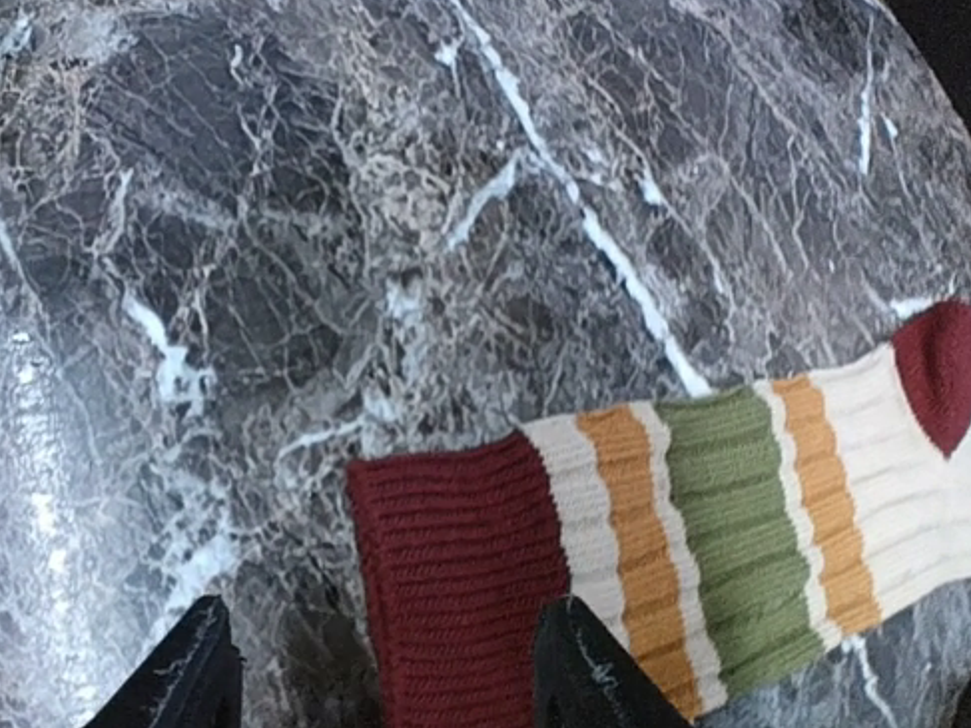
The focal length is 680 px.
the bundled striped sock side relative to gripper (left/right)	right
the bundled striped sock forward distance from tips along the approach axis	1.6 in
